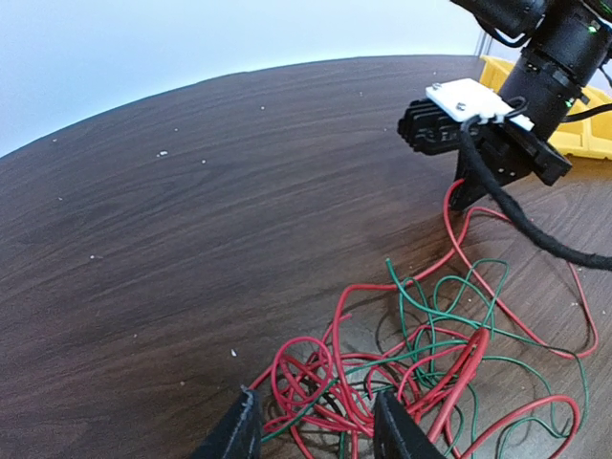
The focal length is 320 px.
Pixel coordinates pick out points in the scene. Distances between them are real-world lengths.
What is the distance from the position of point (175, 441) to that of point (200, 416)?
2.3cm

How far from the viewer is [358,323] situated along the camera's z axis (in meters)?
0.207

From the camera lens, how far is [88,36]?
0.318m

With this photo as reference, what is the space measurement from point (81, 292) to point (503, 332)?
325 millimetres

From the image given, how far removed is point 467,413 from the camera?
0.167 metres

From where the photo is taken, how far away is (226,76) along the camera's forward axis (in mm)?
451

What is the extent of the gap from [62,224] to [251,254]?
7.92 inches

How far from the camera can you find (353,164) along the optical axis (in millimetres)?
313

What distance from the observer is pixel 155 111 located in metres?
0.379

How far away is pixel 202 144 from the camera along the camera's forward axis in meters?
0.327

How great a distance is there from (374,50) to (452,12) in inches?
9.16

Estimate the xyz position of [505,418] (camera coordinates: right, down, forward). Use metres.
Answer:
(0.125, 0.117, 0.163)

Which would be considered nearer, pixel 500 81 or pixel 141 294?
pixel 141 294

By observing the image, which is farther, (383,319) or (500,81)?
(500,81)

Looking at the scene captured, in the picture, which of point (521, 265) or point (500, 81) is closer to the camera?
point (521, 265)

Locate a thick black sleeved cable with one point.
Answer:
(516, 220)

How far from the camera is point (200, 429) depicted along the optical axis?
157mm

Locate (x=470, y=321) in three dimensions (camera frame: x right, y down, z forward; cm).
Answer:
(11.3, 5.9, 20.8)
